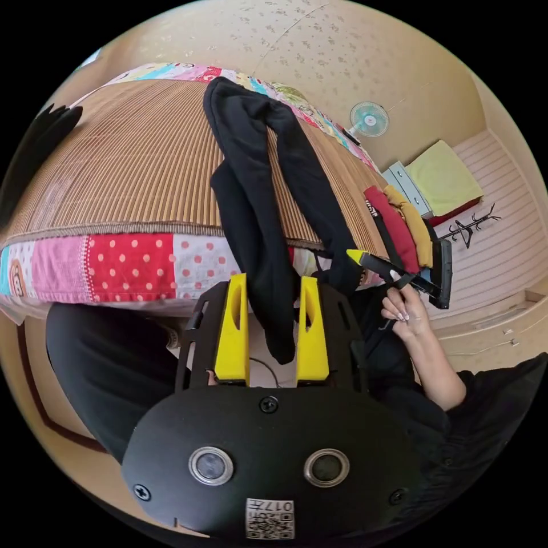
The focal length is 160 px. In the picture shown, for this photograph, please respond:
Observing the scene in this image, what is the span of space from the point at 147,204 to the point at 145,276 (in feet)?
0.319

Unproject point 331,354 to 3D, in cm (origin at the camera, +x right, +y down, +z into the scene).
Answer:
(2.6, 3.5, 6.9)

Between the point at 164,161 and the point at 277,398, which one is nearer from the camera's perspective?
the point at 277,398

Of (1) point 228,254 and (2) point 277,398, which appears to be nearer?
(2) point 277,398

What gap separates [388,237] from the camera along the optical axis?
0.548 m

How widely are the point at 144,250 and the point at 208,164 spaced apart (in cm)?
19.0

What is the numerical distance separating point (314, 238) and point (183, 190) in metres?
0.234

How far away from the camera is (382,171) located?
1.888m

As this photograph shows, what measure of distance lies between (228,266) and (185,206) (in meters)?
0.105

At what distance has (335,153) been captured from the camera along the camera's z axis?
65.4 cm

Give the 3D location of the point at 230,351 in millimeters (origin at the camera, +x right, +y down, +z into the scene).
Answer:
(-21, 34, 70)

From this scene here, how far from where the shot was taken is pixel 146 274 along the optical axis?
0.161 m

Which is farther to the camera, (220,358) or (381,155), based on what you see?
(381,155)

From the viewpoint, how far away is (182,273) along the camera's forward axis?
0.605ft

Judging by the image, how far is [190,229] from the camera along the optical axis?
18.3 cm

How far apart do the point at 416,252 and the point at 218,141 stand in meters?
0.734

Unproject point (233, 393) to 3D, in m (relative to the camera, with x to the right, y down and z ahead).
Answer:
(-0.015, 0.040, 0.049)

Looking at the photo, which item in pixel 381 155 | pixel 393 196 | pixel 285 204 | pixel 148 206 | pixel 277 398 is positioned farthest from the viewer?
pixel 381 155

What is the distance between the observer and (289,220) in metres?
0.274

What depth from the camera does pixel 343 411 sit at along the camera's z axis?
0.140 ft

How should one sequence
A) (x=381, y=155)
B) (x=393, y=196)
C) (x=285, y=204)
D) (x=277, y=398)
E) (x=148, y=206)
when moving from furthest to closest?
(x=381, y=155) > (x=393, y=196) > (x=285, y=204) > (x=148, y=206) > (x=277, y=398)

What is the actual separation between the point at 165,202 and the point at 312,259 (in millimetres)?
257

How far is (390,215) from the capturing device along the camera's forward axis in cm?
52.8
